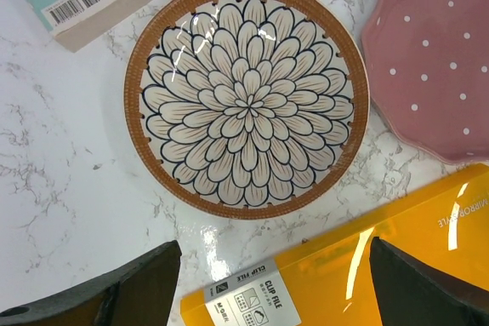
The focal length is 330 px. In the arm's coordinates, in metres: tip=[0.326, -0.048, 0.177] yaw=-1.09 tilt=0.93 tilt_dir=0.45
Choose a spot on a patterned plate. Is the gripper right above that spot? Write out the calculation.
Patterned plate: at (247, 106)
Going straight down, the gripper lands at: (268, 234)
Gap right in the image ≈ -0.019 m
Gap up in the image ≈ 0.117 m
Image right, in the arm's axes = (cos(yaw), sin(yaw)) = (cos(-1.09), sin(-1.09)) = (0.462, -0.887)
Image up, in the arm's axes = (-sin(yaw), cos(yaw)) = (0.887, 0.462)
Move = gap right · image right + gap up · image up = -0.019 · (0.462, -0.887) + 0.117 · (0.887, 0.462) = (0.095, 0.071) m
New position = tip + move = (0.326, -0.048) + (0.095, 0.071) = (0.421, 0.023) m
Distance to move = √(0.095² + 0.071²) = 0.119 m
Lined up (within 0.02 m)? 0.119 ≥ 0.02, so no
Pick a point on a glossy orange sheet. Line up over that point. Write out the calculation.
Glossy orange sheet: at (340, 318)
Going straight down, the gripper lands at: (268, 234)
Gap right in the image ≈ 0.068 m
Gap up in the image ≈ -0.079 m
Image right, in the arm's axes = (cos(yaw), sin(yaw)) = (cos(-1.09), sin(-1.09)) = (0.462, -0.887)
Image up, in the arm's axes = (-sin(yaw), cos(yaw)) = (0.887, 0.462)
Move = gap right · image right + gap up · image up = 0.068 · (0.462, -0.887) + (-0.079) · (0.887, 0.462) = (-0.039, -0.097) m
New position = tip + move = (0.326, -0.048) + (-0.039, -0.097) = (0.287, -0.145) m
Distance to move = √((-0.039)² + (-0.097)²) = 0.105 m
Lined up to begin with (within 0.02 m)? 0.105 ≥ 0.02, so no
